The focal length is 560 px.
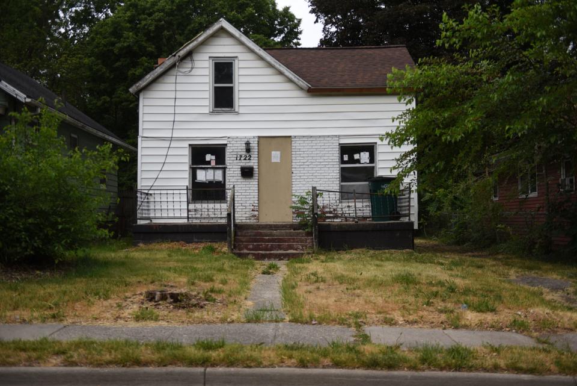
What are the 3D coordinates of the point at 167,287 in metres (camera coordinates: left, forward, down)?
(1.84, 8.62, 1.44)

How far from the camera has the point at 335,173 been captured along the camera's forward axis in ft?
52.7

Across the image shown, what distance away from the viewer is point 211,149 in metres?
16.3

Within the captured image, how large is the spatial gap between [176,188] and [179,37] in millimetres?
18325

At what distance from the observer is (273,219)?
631 inches

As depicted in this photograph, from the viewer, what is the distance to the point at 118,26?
3059 cm

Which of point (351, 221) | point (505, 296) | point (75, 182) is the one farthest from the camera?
point (351, 221)

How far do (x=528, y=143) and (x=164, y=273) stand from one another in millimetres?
7729

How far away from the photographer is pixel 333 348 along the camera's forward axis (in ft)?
18.3

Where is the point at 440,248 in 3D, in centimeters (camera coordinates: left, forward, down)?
(-478, 1777, 174)

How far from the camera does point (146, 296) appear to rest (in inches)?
308

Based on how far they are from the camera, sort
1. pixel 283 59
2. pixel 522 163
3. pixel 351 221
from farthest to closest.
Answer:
1. pixel 283 59
2. pixel 351 221
3. pixel 522 163

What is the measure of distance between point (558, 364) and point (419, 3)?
27571mm

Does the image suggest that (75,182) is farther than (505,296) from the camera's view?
Yes

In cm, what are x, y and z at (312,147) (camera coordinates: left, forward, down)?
(-70, 1616, -131)

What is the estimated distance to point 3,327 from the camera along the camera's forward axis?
20.8 feet

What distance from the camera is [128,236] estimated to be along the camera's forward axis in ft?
65.1

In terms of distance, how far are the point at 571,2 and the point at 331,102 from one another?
299 inches

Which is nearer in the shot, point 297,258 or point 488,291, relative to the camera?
point 488,291

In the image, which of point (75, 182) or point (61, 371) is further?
point (75, 182)

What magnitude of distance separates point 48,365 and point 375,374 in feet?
9.68

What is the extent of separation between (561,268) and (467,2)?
18575 millimetres

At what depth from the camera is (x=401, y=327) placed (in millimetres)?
6699
